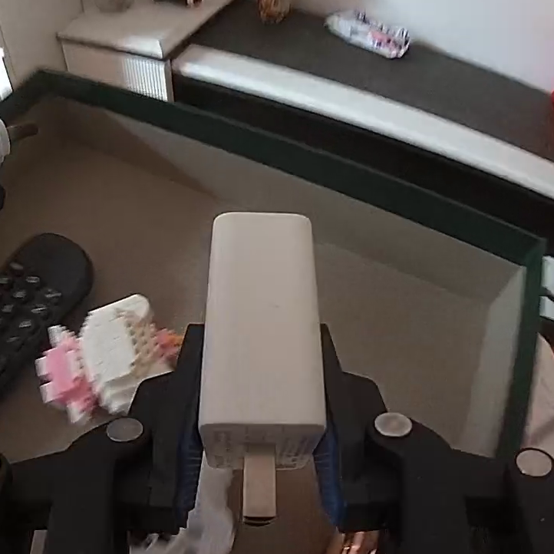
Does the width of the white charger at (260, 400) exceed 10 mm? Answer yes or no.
yes
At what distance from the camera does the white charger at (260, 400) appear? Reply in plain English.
The estimated depth of the white charger at (260, 400) from the camera is 78 mm.
